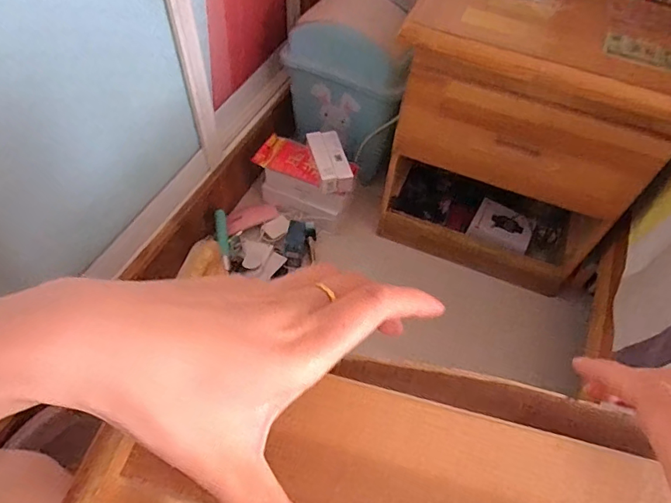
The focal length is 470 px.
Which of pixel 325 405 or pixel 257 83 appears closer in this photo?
pixel 325 405

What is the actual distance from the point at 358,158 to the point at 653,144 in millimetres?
540

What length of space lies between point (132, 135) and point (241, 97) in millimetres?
347

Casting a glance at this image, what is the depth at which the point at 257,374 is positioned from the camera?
181mm

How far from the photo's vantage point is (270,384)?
18.5cm

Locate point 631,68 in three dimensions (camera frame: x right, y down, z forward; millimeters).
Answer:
(383, -236, 605)

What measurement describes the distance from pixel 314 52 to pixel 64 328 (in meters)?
0.88

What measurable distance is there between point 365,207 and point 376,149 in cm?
13.0

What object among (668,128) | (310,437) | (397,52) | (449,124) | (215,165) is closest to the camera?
(310,437)

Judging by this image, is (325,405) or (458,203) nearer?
(325,405)

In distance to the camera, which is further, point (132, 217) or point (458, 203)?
point (458, 203)

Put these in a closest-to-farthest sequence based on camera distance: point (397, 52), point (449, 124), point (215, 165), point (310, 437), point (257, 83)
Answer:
point (310, 437), point (449, 124), point (397, 52), point (215, 165), point (257, 83)

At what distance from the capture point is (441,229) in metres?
0.96

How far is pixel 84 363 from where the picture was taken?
16.3 centimetres

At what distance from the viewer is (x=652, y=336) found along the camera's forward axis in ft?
1.90

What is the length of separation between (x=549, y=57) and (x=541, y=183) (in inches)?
8.65

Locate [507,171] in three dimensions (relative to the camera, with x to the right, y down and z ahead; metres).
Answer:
(0.288, -0.135, 0.784)

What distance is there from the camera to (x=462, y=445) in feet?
0.74

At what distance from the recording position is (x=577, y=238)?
870mm

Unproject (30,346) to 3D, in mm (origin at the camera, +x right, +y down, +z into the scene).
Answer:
(-106, 33, 163)

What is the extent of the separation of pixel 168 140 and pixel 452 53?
0.47 metres

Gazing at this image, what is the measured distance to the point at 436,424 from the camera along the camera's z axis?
0.759ft

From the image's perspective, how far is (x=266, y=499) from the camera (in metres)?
0.18
